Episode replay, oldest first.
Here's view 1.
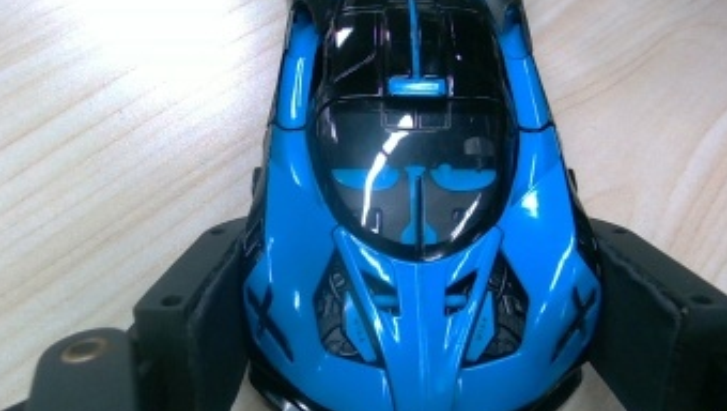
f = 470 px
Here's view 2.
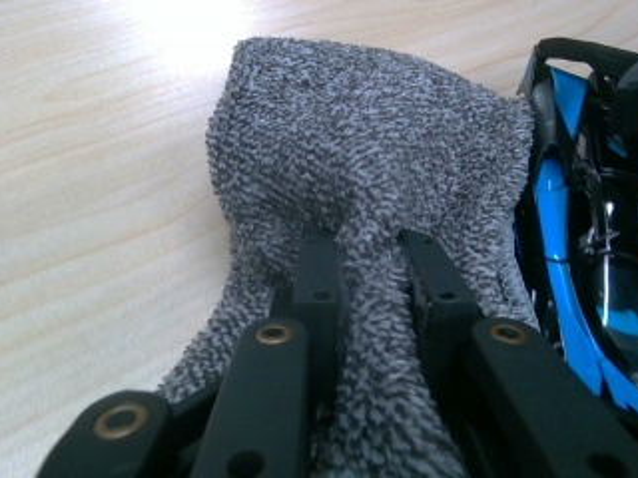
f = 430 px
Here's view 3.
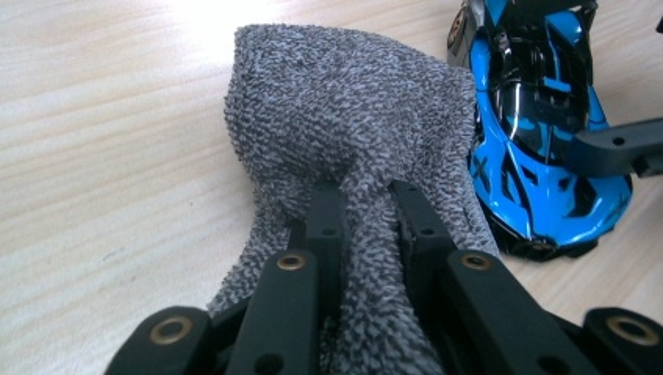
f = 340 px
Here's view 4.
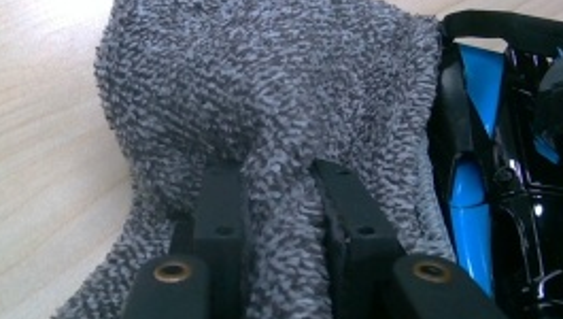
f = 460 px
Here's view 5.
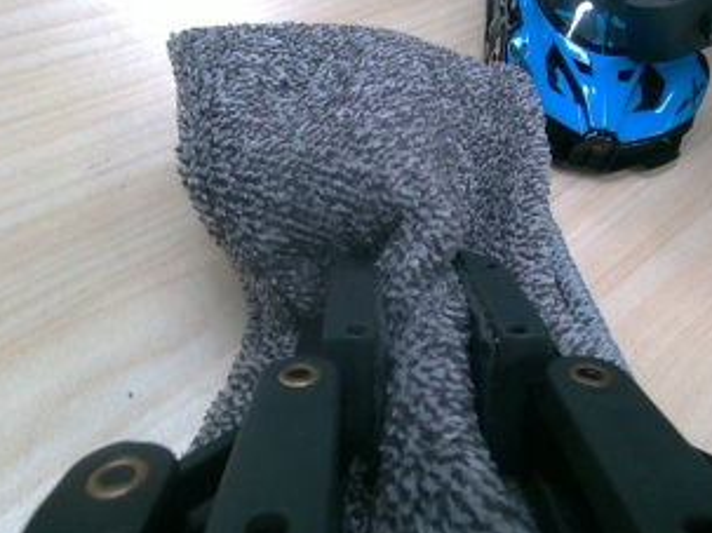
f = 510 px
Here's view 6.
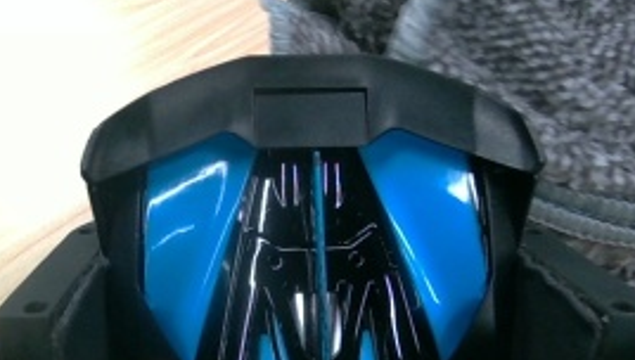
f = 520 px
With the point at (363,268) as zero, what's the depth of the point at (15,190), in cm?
Subtracting the depth of the point at (363,268) from that of the point at (15,190) gives 14.7 cm.
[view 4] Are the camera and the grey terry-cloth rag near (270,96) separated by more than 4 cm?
Yes.
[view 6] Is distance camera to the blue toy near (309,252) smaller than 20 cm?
Yes.
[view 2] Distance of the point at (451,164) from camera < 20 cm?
Yes.
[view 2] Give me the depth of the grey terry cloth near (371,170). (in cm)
From where the picture was taken, the grey terry cloth near (371,170) is about 9.1 cm away.
